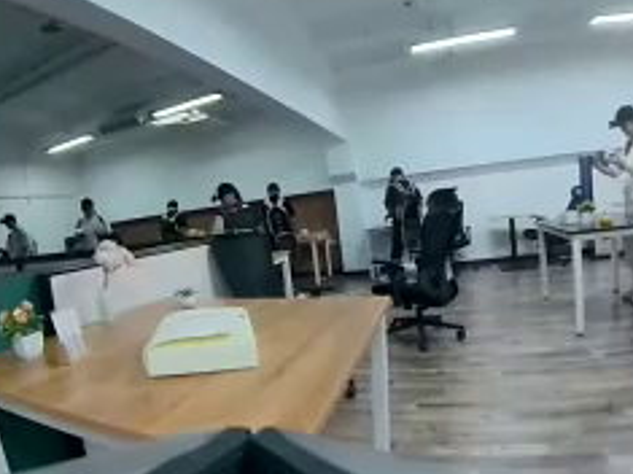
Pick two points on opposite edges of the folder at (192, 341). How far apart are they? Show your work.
True size ≈ 23.5 cm
Opposite edges: (147, 346), (254, 336)
Size in pixels = √((254 − 147)² + (346 − 336)²) = 107 px
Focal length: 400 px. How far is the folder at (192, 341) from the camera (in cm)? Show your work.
Distance = focal length × true size ÷ size in pixels = 400 × 23.5 ÷ 107 = 87.9 cm
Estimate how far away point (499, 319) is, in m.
3.100
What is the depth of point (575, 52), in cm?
450.3
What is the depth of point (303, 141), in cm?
593.5
